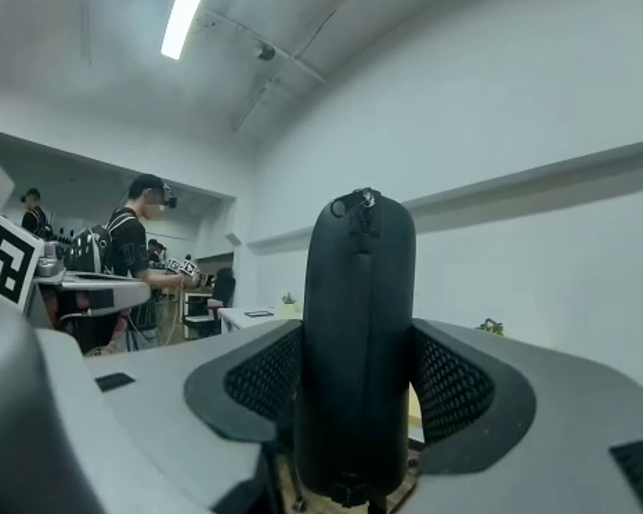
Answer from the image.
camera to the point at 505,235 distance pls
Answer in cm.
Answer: About 74.2 centimetres.
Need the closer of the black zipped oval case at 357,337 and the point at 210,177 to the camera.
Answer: The black zipped oval case at 357,337 is nearer.
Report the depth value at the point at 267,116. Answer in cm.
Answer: Its depth is about 253.5 centimetres.
